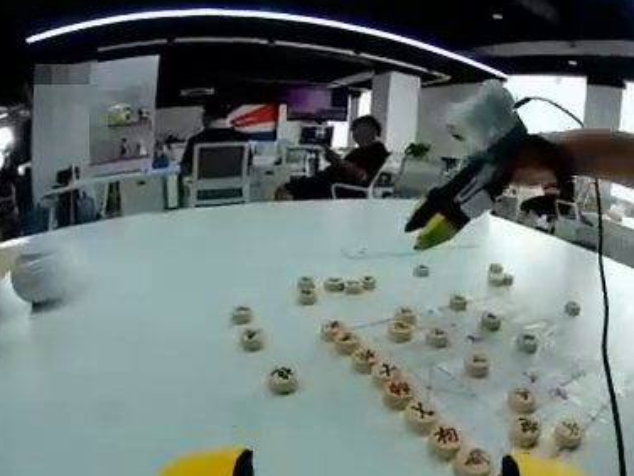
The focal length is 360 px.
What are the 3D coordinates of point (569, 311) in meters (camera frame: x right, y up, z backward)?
(0.373, -0.098, -0.424)

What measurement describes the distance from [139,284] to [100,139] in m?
3.69

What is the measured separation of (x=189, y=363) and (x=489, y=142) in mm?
373

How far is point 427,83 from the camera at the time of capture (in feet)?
20.17

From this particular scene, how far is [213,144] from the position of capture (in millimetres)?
2605

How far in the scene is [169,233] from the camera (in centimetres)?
78.5

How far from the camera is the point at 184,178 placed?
272.1 centimetres

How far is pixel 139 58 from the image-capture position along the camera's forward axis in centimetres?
337.1

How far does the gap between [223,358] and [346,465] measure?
0.17 meters

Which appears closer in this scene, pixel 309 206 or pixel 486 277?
pixel 486 277

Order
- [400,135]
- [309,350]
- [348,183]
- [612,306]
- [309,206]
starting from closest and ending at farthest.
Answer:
[309,350], [612,306], [309,206], [348,183], [400,135]

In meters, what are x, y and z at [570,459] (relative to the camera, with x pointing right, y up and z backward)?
(0.187, -0.160, -0.175)

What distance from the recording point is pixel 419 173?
3230 mm

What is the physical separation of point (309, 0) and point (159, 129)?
325.3cm

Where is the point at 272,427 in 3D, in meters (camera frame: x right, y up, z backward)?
(-0.037, -0.138, -0.235)

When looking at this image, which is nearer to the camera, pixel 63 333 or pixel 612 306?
pixel 63 333

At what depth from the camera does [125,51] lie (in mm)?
4117

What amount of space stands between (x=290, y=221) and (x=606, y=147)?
72.0cm

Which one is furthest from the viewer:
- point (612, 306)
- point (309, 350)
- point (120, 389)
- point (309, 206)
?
point (309, 206)

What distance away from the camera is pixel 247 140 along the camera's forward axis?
271.7 centimetres

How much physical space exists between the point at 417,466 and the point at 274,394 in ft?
0.43

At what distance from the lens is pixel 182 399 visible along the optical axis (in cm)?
26.2

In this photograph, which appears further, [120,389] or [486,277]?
[486,277]
